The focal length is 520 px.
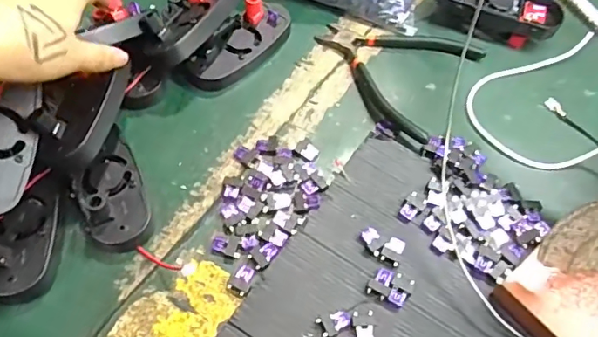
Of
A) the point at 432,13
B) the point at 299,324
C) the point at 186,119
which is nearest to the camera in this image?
the point at 299,324

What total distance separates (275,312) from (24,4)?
0.249 m

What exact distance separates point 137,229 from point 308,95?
187mm

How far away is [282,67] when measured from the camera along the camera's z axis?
0.479 metres

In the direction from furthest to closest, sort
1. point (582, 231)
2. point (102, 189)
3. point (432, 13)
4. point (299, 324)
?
point (432, 13)
point (102, 189)
point (299, 324)
point (582, 231)

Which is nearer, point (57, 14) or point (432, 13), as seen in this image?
point (57, 14)

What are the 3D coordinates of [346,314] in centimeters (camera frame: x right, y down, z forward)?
(3.3, 10.0, 35.5)

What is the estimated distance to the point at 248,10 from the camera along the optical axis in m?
0.477

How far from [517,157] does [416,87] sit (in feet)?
0.349

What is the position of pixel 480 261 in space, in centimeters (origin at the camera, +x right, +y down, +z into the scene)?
(13.3, 6.8, 37.9)

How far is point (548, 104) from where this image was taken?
467mm

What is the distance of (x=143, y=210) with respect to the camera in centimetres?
38.4

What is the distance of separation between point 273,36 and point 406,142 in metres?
0.159

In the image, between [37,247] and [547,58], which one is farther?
[547,58]

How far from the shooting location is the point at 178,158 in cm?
42.3

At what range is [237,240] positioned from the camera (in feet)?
1.253

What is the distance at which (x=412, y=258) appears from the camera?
1.249 ft

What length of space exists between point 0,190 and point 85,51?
112 millimetres

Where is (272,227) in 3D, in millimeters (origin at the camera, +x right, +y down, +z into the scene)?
(-20, 44, 390)

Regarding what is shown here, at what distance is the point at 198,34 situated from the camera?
0.431 metres

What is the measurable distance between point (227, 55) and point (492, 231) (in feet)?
0.887

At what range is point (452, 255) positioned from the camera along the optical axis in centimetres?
38.5

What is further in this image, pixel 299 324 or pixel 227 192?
pixel 227 192
